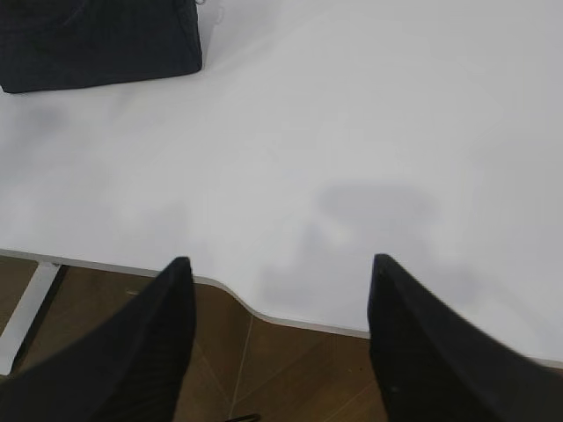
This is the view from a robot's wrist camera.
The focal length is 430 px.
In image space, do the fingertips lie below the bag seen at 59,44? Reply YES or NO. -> YES
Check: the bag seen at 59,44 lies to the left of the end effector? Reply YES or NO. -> YES
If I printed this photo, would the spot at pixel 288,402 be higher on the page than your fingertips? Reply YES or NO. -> NO
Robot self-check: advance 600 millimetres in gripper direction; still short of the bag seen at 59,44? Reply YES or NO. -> NO
